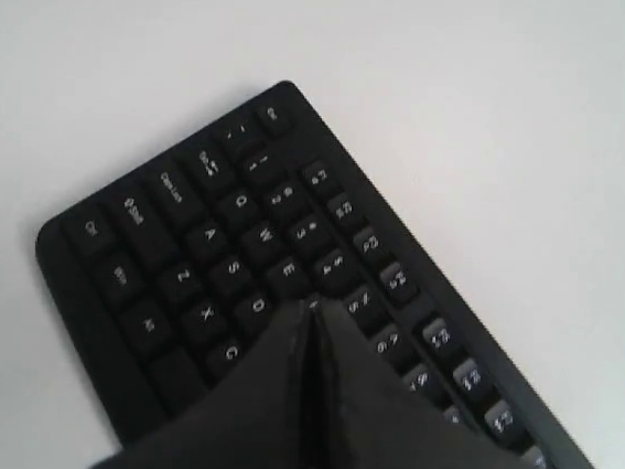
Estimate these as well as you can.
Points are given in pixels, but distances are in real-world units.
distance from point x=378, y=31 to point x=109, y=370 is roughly 22.0 cm
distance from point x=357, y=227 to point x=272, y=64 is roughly 10.8 cm
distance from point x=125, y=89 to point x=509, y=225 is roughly 20.5 cm
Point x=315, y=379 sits 10.3 cm from the camera.
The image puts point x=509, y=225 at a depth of 27.1 cm.
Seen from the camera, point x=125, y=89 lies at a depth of 27.4 cm.
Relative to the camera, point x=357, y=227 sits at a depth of 24.0 cm.
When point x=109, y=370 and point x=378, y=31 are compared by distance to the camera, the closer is point x=109, y=370.
